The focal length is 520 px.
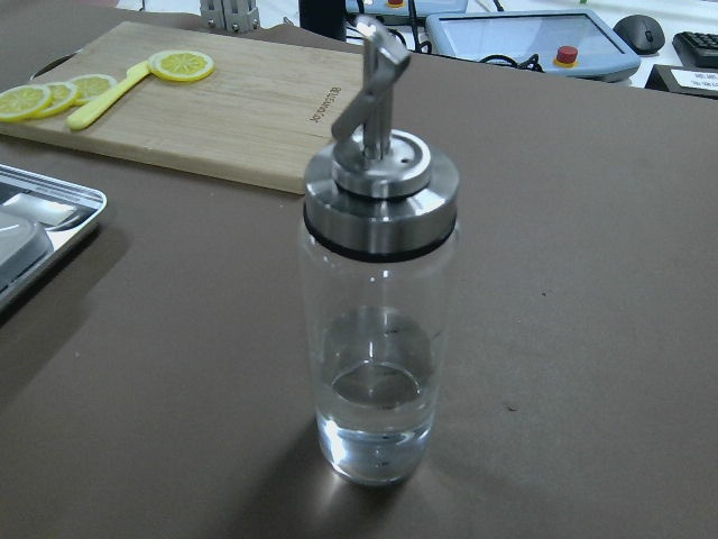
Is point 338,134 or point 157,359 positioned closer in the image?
point 338,134

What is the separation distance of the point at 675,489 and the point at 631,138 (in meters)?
0.344

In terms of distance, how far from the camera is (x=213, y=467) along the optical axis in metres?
0.266

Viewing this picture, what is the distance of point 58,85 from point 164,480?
418 mm

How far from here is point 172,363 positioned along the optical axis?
0.311 m

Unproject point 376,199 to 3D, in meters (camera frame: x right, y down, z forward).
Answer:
(0.005, -0.021, 0.157)

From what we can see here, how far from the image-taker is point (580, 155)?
0.472 m

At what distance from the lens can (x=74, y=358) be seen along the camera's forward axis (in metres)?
0.311

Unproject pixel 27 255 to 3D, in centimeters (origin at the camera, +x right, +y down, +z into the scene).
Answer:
(-21.2, -0.8, 33.0)

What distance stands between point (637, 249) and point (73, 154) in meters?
0.477

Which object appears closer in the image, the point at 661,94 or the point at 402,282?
the point at 402,282

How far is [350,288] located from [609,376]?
0.213 meters

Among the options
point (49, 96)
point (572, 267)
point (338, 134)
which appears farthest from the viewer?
point (49, 96)

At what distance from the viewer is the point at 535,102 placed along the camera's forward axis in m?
0.539

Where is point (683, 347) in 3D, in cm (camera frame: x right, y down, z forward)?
(20.2, 5.0, 32.3)

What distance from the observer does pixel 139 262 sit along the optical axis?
370 millimetres

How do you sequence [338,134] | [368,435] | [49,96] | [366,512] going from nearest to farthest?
1. [338,134]
2. [368,435]
3. [366,512]
4. [49,96]

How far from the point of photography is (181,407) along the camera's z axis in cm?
29.0

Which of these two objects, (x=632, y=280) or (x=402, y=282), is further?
(x=632, y=280)

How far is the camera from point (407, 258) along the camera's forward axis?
0.162 m

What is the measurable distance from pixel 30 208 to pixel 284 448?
0.264 metres

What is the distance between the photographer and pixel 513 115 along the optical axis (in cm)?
52.0

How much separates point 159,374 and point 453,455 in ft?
0.570
